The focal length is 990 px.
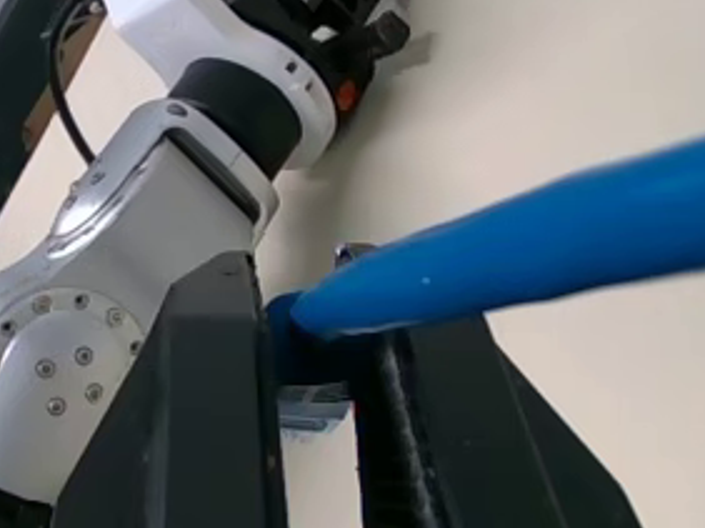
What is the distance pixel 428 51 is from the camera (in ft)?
1.086

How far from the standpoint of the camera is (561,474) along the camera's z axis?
0.228ft

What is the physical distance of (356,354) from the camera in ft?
0.273

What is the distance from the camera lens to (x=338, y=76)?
334 millimetres

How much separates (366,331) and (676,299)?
0.164 m

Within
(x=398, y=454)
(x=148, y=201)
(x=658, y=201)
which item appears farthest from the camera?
(x=148, y=201)

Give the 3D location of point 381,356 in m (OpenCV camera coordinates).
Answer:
(0.002, 0.007, 0.078)

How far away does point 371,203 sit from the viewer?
0.321 metres

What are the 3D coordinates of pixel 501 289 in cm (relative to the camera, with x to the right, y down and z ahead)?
(0.8, 0.1, 6.0)

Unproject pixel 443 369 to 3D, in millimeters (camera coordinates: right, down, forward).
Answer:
(6, 8, 75)

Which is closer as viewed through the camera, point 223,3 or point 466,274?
point 466,274

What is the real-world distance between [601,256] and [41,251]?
24.8cm

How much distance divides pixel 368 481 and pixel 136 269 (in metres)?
0.207

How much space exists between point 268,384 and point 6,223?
0.709m

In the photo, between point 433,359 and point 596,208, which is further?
point 433,359

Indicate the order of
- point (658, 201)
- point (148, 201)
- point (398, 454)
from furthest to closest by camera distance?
point (148, 201) → point (398, 454) → point (658, 201)

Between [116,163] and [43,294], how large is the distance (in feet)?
0.156

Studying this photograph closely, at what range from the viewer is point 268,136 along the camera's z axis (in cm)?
31.1

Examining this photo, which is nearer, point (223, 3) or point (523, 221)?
point (523, 221)

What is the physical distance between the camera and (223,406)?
0.069 meters

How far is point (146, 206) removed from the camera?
10.96 inches

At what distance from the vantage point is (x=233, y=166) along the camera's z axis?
29.8cm

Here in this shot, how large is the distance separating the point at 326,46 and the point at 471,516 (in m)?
0.283
